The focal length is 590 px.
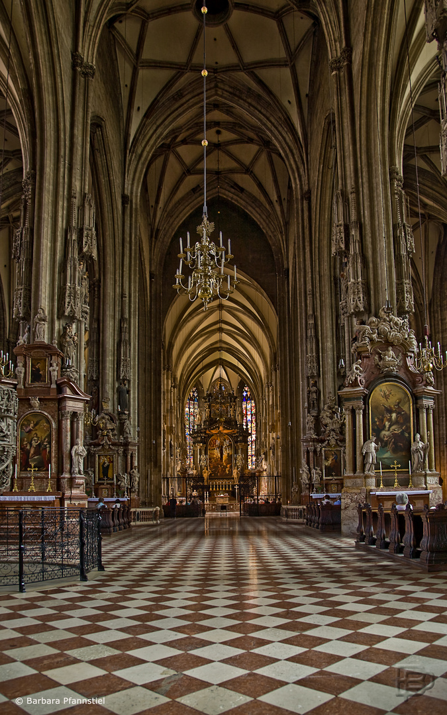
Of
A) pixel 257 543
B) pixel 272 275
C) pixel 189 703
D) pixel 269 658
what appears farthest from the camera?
pixel 272 275

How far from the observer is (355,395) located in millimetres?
13719

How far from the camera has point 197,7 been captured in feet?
71.0

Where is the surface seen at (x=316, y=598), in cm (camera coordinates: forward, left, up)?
(601, -95, -246)

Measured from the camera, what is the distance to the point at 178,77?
2402 cm

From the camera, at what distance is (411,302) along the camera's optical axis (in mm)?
14742

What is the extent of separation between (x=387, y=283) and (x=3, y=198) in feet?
54.6

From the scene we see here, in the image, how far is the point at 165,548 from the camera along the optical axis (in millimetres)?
11992

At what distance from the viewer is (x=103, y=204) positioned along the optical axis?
22.0m

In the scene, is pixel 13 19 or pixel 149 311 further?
pixel 149 311

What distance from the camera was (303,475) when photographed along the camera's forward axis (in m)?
21.5

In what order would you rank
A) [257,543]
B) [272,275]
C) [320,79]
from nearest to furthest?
[257,543] → [320,79] → [272,275]

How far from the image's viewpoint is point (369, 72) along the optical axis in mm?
15047

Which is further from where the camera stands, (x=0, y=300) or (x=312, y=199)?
(x=0, y=300)

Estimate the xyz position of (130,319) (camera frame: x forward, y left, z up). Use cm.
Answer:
(2320, 365, 150)

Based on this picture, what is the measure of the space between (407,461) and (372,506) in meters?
1.66

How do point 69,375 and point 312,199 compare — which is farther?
point 312,199

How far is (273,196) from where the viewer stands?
99.8ft

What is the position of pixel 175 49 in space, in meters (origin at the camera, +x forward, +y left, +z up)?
(23.12, 1.87, 12.07)

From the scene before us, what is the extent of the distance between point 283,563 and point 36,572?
12.2 feet

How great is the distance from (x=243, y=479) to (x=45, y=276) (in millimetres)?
38098

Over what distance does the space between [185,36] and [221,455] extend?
40685 millimetres

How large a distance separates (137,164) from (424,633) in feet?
73.9
